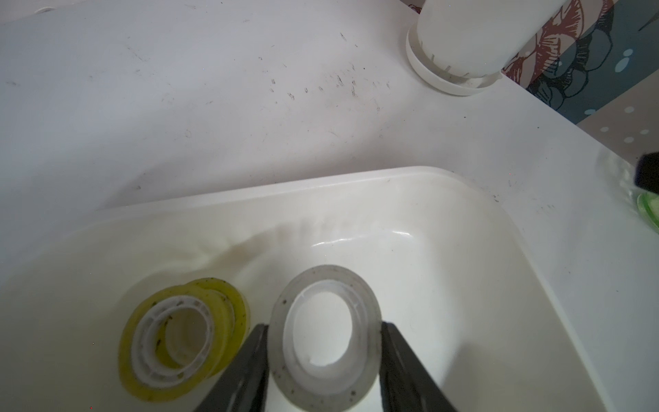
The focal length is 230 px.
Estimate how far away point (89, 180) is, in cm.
16.9
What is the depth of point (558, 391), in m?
0.114
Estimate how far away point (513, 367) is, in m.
0.136
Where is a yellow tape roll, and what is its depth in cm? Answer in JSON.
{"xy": [165, 382], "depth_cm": 10.3}
